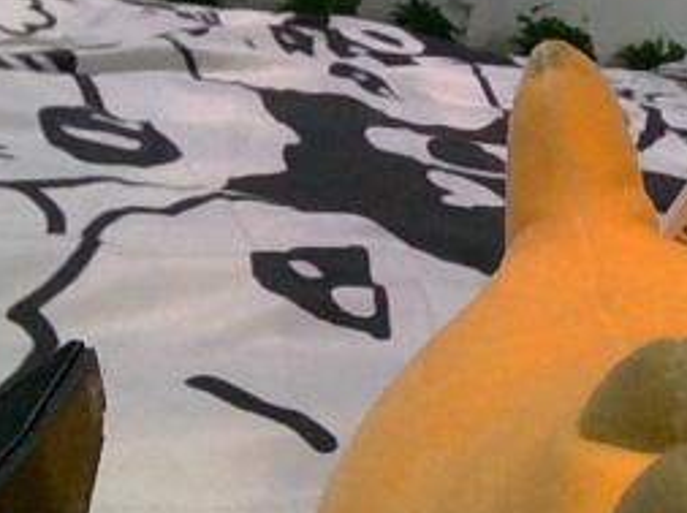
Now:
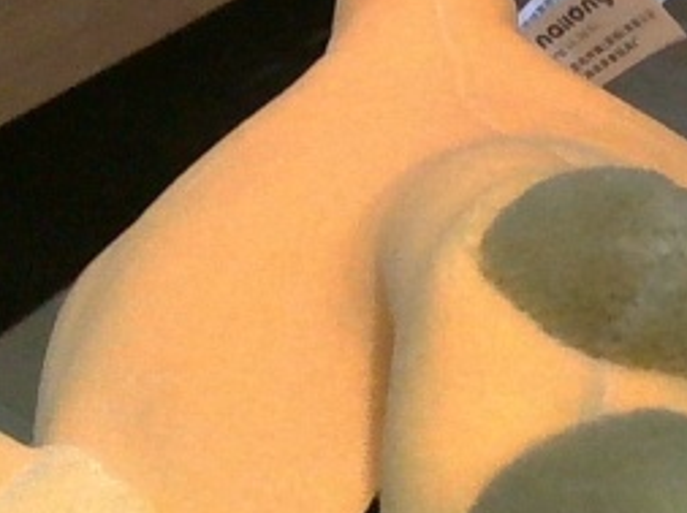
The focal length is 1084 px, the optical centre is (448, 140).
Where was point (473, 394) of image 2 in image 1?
moved
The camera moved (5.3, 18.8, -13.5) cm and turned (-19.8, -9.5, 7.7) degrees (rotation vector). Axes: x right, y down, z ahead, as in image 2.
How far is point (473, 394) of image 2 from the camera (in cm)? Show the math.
In image 1: it moved, so can't triangulate
Depth by eye ≈ 7.3 cm
